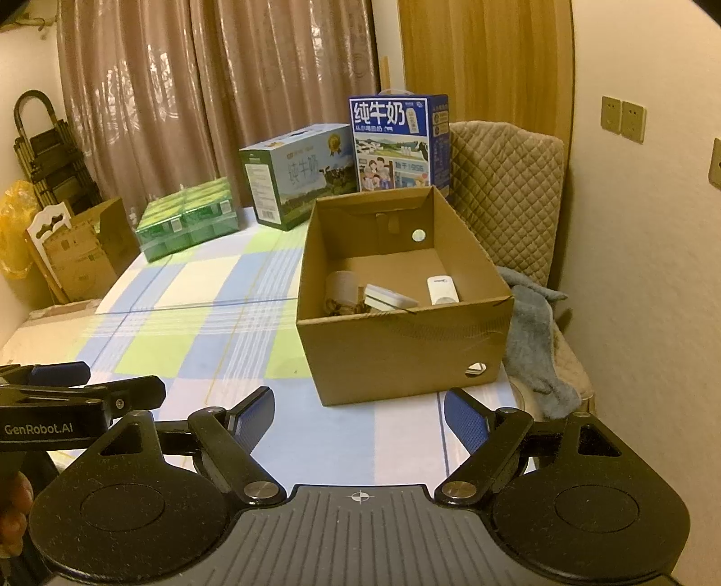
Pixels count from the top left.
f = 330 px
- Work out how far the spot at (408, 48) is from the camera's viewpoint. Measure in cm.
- 64 centimeters
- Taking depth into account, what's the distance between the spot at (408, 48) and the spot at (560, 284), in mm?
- 864 millimeters
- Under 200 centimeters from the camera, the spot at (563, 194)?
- yep
